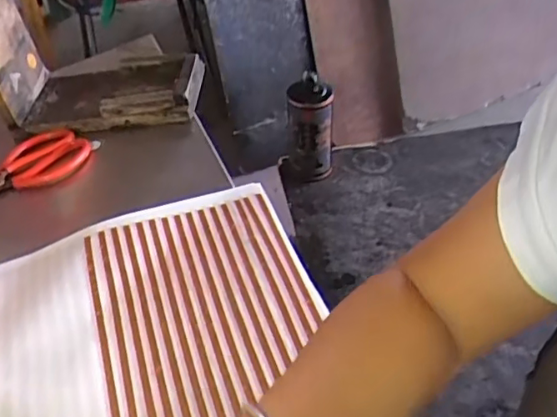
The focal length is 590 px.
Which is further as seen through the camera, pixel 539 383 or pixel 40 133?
pixel 40 133

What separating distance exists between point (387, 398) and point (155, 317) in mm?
231

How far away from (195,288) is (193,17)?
1.675 metres

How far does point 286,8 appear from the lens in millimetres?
1720

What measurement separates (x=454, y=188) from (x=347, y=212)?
22.4cm

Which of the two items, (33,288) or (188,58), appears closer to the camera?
(33,288)

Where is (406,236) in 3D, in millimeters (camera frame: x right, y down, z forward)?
(220, 48, 1010)

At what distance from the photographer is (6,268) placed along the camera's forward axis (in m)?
0.575

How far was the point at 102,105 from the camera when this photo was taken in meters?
0.732

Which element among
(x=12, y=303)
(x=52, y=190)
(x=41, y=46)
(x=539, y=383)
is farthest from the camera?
(x=41, y=46)

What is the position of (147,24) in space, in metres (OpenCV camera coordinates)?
(-0.544, -0.761, 2.434)

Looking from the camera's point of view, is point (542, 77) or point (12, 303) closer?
point (12, 303)

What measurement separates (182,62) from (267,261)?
0.347 metres

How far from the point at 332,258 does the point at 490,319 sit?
0.620m

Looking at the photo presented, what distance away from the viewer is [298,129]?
1.054m

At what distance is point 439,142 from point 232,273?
814 mm

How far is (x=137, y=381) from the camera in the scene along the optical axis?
0.467 meters

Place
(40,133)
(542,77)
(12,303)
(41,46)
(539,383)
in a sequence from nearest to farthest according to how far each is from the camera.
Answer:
(539,383)
(12,303)
(40,133)
(41,46)
(542,77)

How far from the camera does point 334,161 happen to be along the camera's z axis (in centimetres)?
116.3

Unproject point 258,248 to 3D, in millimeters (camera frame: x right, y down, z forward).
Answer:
(-19, 39, 566)

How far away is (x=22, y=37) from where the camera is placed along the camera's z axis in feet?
2.556

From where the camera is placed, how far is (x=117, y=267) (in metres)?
0.558

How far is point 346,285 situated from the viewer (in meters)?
0.937
